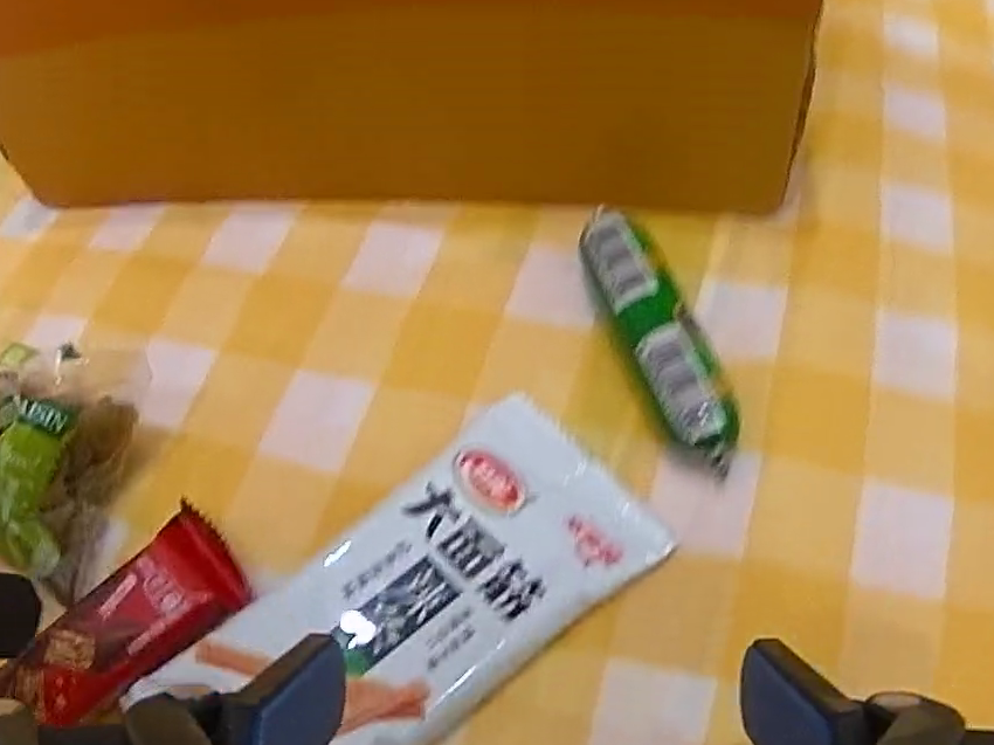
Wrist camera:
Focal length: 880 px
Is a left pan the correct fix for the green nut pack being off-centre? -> yes
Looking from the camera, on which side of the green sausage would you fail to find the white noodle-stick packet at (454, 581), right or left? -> right
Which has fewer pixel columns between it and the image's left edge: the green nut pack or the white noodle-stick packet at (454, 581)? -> the green nut pack
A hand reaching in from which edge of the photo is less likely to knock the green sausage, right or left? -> left
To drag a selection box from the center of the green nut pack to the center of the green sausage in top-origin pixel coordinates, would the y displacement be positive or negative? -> negative
